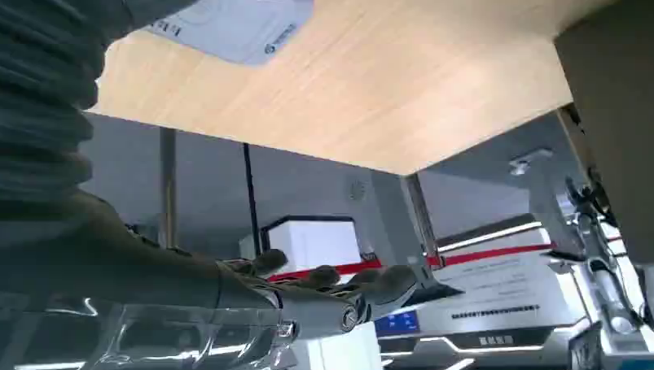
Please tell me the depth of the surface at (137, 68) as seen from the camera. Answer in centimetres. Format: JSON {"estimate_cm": 30.8}
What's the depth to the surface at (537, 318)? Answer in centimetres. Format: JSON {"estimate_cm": 492.6}
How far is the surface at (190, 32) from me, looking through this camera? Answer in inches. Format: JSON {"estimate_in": 10.3}
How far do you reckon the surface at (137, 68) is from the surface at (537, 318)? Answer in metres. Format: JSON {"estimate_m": 5.951}
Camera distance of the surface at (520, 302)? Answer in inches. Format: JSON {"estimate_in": 200.2}
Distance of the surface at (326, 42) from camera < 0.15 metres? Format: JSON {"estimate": false}
